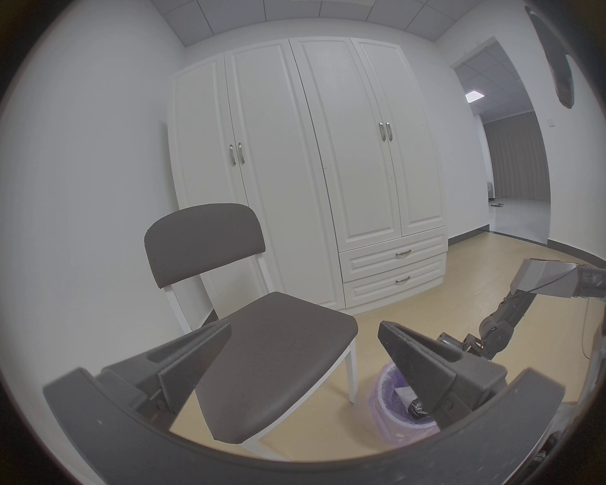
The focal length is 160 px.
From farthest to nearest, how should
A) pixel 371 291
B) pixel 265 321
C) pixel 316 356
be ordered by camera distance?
pixel 371 291, pixel 265 321, pixel 316 356

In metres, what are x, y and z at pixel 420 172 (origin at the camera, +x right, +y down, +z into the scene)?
(0.701, -0.421, 0.789)

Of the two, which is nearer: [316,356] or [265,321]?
[316,356]

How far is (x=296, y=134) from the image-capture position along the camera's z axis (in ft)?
2.350

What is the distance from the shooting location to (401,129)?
2.391 ft

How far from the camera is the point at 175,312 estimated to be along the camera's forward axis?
0.398 metres

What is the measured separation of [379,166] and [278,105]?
0.613m

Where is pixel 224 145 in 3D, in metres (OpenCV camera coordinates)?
(-0.394, -0.496, 0.702)

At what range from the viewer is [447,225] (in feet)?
2.853

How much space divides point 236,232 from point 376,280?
0.814 metres

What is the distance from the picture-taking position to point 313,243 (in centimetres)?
84.6

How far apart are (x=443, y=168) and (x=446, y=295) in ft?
4.418

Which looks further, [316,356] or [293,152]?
[293,152]

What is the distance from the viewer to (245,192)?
2.514ft

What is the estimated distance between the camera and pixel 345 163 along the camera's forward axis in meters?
0.763

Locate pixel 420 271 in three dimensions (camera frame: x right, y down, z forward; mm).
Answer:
(784, 186, 929)

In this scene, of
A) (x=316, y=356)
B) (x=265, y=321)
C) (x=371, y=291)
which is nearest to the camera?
(x=316, y=356)

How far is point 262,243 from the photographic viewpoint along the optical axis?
599 mm

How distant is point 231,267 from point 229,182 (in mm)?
443

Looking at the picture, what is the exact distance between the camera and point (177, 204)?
98.4 centimetres

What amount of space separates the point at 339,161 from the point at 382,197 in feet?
0.995

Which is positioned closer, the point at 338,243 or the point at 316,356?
the point at 316,356

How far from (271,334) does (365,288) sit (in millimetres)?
719
